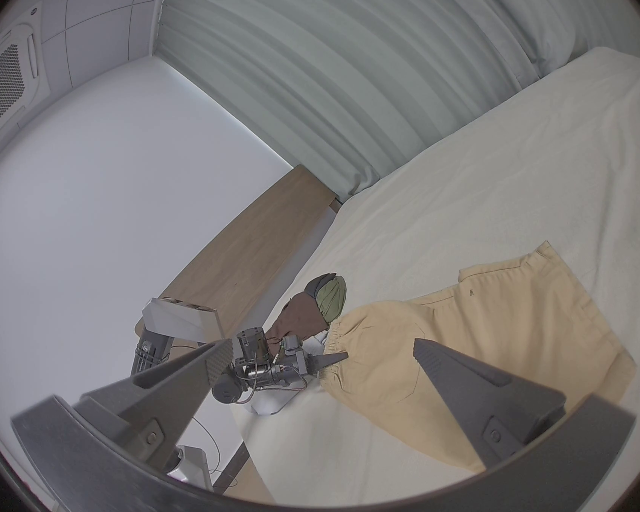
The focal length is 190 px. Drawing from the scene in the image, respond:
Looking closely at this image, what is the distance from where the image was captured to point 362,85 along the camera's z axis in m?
0.826

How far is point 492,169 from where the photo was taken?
0.389 metres

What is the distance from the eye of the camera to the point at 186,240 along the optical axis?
0.955m

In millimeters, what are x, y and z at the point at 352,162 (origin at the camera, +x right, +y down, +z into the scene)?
(227, -639, 1246)

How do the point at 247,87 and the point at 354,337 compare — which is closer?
the point at 354,337

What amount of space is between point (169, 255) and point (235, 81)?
1.282 metres

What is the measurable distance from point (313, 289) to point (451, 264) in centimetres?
44.1

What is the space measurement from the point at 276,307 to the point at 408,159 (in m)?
1.118

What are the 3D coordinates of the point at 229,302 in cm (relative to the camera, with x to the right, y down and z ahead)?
(-45.7, 23.9, 93.4)

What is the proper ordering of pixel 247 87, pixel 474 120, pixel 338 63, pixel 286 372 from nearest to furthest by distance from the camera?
1. pixel 286 372
2. pixel 474 120
3. pixel 338 63
4. pixel 247 87

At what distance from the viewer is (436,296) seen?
30.2 centimetres

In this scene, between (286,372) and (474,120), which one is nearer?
(286,372)

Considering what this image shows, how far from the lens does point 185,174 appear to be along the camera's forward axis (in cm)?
102.6

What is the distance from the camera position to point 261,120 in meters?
1.215

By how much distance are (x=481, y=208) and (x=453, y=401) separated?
0.458 meters

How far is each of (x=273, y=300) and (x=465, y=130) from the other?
1.322m

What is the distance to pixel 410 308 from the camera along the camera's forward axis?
1.010 ft

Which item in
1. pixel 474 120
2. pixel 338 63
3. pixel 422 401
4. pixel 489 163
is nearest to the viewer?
pixel 422 401

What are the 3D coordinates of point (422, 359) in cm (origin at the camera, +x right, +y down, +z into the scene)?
(5.1, 5.2, 8.4)

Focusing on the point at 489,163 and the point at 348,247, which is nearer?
the point at 489,163

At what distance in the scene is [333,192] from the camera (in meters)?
1.500

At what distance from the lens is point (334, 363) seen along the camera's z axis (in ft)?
1.161

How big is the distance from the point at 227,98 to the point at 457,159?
5.261 feet
